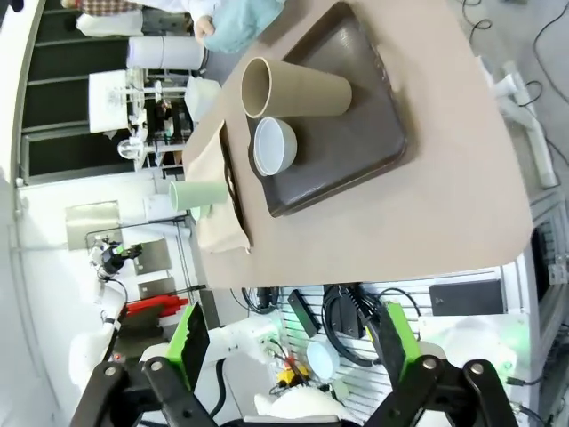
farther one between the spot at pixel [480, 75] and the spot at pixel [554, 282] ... spot at pixel [554, 282]
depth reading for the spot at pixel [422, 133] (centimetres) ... 40
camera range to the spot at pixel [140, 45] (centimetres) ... 272
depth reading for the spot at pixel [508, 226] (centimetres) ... 31
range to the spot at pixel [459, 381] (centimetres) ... 8
